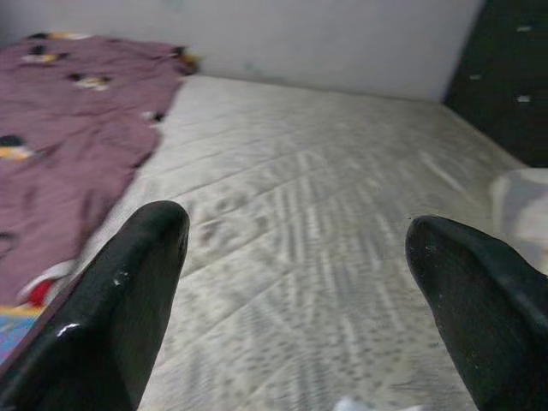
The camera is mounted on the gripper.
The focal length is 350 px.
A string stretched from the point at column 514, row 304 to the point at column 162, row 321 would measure 7.5 cm.
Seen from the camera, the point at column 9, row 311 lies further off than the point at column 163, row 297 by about 33.8 cm.
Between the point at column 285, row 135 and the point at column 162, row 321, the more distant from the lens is the point at column 285, row 135.
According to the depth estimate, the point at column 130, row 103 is 99.3 cm from the camera.
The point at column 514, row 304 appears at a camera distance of 6.0 cm.
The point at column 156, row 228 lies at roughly 8.1 cm from the camera.
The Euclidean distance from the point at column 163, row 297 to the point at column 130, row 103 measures 104.0 cm.
